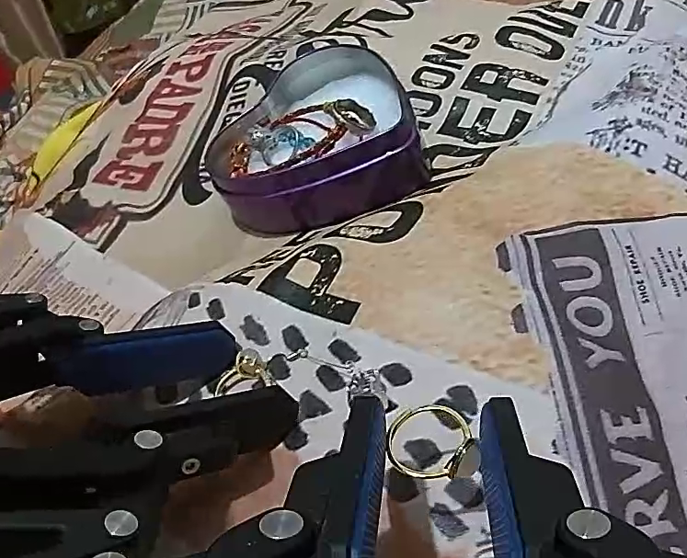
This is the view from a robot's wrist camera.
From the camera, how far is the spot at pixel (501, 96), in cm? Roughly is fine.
27 cm
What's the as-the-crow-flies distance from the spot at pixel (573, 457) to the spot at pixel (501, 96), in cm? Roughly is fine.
20 cm
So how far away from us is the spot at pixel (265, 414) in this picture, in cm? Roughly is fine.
15 cm
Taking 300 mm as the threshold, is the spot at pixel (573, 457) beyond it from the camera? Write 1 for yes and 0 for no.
0
